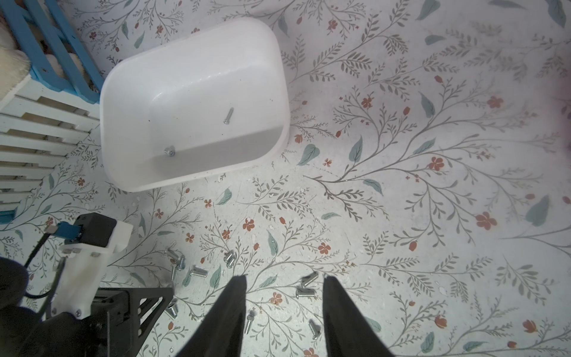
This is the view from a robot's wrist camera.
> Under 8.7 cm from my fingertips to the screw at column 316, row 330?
No
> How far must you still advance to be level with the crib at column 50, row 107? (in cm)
Still 22.3 cm.
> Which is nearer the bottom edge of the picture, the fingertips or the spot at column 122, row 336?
The spot at column 122, row 336 is closer to the bottom edge than the fingertips.
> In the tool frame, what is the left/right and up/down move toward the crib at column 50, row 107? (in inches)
The gripper should go 12.9 in left and 1.7 in up.
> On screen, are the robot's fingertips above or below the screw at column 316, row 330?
The robot's fingertips appear above the screw at column 316, row 330 in the photo.
